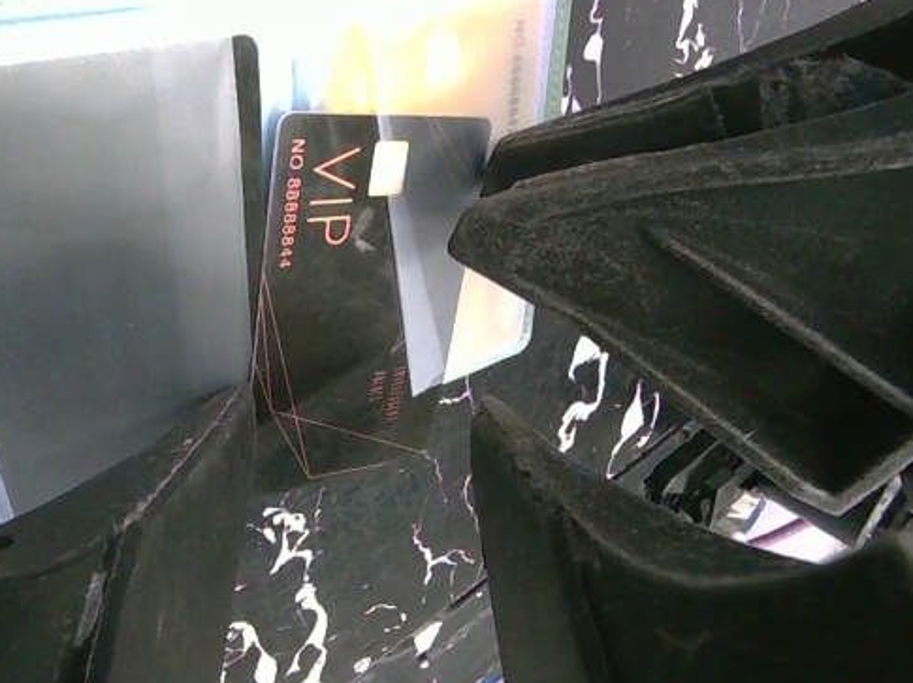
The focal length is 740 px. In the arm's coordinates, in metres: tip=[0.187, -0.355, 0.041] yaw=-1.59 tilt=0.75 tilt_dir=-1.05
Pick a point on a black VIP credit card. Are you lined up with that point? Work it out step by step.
Black VIP credit card: pixel (337, 403)
Where the gripper would land, going straight down: (316, 374)
Offset right in the picture ≈ 0.006 m
Offset up in the picture ≈ -0.011 m
Picture right, in the arm's axes = (cos(yaw), sin(yaw)) = (cos(-1.59), sin(-1.59)) = (-0.019, -1.000)
Picture up, in the arm's axes = (-sin(yaw), cos(yaw)) = (1.000, -0.019)
Move = offset right × picture right + offset up × picture up = 0.006 × (-0.019, -1.000) + (-0.011) × (1.000, -0.019) = (-0.011, -0.006) m
New position = tip + move = (0.187, -0.355) + (-0.011, -0.006) = (0.176, -0.361) m
Length of the move = √((-0.011)² + (-0.006)²) = 0.013 m
Lined up (within 0.02 m)? 0.013 < 0.02, so yes
